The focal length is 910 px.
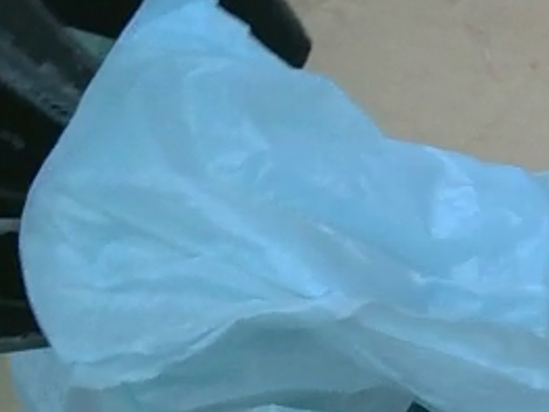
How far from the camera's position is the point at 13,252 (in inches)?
5.46

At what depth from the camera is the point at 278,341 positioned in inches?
4.17

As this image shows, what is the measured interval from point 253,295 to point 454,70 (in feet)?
1.34

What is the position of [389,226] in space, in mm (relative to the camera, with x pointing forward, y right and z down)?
(114, 15, 3)

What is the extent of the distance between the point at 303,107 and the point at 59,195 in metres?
0.03

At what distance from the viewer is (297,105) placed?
0.407 feet

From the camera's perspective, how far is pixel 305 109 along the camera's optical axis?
0.12m

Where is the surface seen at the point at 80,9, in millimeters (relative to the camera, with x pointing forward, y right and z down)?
(212, -40, -42)

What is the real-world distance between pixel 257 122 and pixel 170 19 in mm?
23

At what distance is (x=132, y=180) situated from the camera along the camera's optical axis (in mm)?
117

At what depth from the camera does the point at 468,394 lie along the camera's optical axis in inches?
3.96

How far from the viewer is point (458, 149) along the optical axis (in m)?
0.47

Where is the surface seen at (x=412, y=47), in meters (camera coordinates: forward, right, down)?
(0.512, 0.078, -0.089)

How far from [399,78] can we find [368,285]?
40.9cm

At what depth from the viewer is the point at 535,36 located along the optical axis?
48.5 centimetres

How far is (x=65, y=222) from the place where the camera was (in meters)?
0.12
